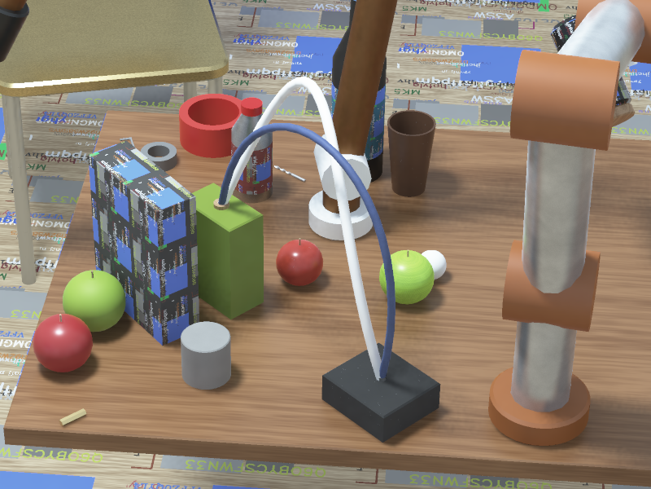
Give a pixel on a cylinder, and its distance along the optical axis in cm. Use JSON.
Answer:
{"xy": [206, 355], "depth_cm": 237.5}

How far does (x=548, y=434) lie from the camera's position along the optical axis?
231.7cm

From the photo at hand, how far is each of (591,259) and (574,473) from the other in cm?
27.0

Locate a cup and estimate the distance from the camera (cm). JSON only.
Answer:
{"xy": [410, 151], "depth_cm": 270.6}

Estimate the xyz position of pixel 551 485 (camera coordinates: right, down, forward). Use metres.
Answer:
(0.394, 0.419, 3.377)

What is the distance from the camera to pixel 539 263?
7.166 feet

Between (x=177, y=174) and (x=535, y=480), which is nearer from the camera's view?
(x=177, y=174)

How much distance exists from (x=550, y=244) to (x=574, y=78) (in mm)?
241

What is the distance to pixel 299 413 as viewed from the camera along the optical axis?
2.374 meters

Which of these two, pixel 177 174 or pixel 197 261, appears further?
pixel 177 174

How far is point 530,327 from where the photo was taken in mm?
2265

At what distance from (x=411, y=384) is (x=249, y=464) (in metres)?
1.100

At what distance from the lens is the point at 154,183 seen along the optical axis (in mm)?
2404

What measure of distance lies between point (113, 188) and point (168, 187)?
0.080 metres

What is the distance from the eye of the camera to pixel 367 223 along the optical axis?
267.1cm

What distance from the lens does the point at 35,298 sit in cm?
379.0

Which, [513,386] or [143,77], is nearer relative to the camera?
[513,386]

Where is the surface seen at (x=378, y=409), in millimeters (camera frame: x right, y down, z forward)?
(64, 197, 2318)

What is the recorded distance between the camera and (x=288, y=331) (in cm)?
250.6
